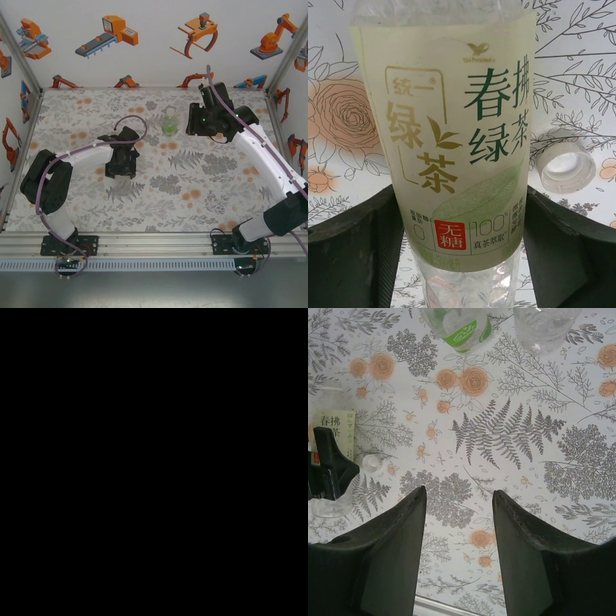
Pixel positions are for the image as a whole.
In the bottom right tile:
> My fingers vs the unlabelled bottle at [545, 324]: how far apart, left to right?
a: left by 11 centimetres
b: right by 11 centimetres
b
> Which is the closer one to the gripper tips, the green-label bottle at [461, 327] or the white cap at [370, 461]?
a: the green-label bottle
b: the white cap
a
> Estimate the distance between the fingertips and the pale-label bottle at [338, 427].
a: 30 centimetres
b: 20 centimetres
a
> What is the forward (approach-axis) distance from the jaw tips to the unlabelled bottle at [545, 324]?
a: 26 centimetres
b: 14 centimetres
a
